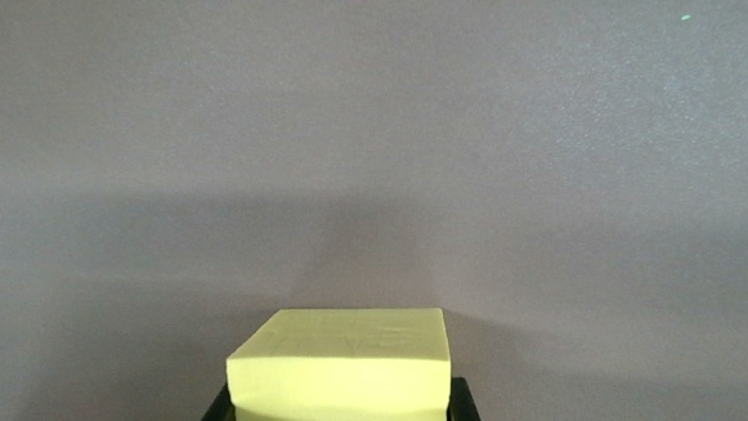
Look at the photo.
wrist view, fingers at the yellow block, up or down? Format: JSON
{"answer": "up"}
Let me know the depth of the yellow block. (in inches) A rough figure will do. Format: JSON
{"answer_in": 5}
